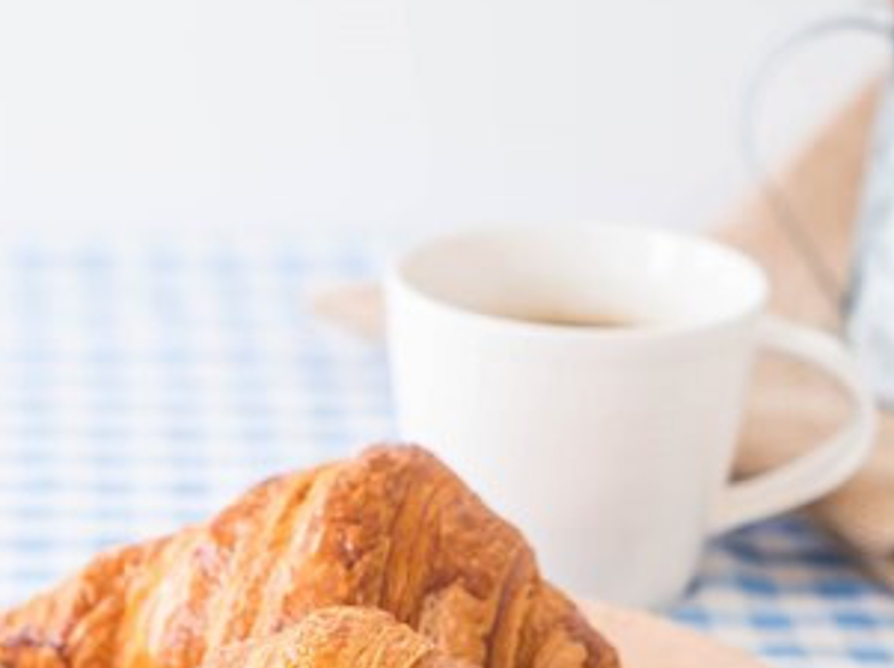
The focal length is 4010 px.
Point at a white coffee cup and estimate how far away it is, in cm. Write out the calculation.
Position in the image: (607, 390)
Edges: (387, 295), (827, 491)
Apparent size = √((827 − 387)² + (491 − 295)²) = 482 px
Actual size ≈ 11.2 cm
Distance from the camera = focal length × actual size ÷ apparent size = 4010 × 11.2 ÷ 482 = 93.2 cm
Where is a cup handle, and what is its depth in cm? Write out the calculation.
Position in the image: (821, 455)
Edges: (767, 518), (842, 342)
Apparent size = √((842 − 767)² + (518 − 342)²) = 191 px
Actual size ≈ 4.6 cm
Distance from the camera = focal length × actual size ÷ apparent size = 4010 × 4.6 ÷ 191 = 96.6 cm
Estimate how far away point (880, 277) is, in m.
1.05
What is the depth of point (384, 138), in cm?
129.8
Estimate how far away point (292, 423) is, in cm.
106.3
